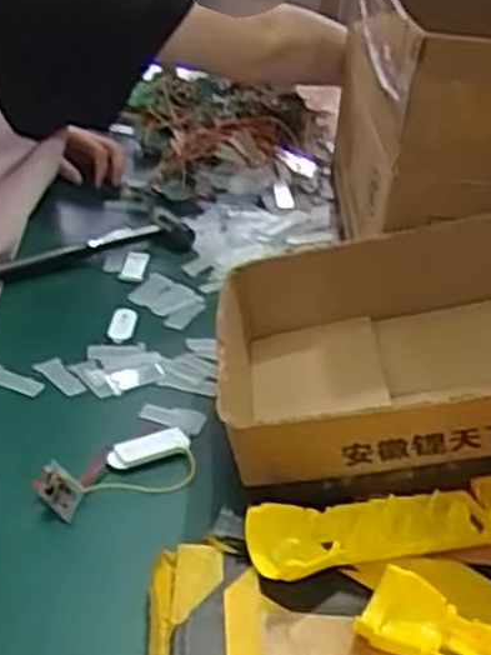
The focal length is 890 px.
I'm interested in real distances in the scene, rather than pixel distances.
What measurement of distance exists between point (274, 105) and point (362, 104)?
0.31 m

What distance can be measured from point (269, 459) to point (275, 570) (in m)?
0.07

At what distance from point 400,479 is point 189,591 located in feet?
0.50

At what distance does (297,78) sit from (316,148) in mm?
142

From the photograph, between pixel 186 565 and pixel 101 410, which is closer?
pixel 186 565

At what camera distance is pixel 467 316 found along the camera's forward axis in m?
0.73

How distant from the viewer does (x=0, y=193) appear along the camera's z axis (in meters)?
0.92

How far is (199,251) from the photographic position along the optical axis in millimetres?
902

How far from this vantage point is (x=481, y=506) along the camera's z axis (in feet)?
1.92

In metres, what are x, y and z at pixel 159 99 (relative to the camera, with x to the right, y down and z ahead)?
(-0.118, -0.309, 1.230)

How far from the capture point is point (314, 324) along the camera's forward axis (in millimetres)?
744

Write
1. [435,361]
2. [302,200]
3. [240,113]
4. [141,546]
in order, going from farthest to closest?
[240,113] > [302,200] > [435,361] > [141,546]

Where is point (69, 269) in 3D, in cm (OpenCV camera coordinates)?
(-16.9, -5.6, 85.1)

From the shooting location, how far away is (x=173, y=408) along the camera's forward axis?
67.8 centimetres

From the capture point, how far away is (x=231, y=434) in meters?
0.55

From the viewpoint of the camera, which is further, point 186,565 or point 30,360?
point 30,360

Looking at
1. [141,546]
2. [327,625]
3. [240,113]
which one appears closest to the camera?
[327,625]

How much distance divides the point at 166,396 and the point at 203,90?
0.63 meters

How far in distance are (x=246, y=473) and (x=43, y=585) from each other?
144 millimetres

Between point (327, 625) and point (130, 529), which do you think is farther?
point (130, 529)

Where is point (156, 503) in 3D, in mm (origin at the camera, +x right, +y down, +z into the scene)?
(-60, 118, 590)

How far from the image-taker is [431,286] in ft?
2.39

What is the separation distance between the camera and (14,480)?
58.6 centimetres
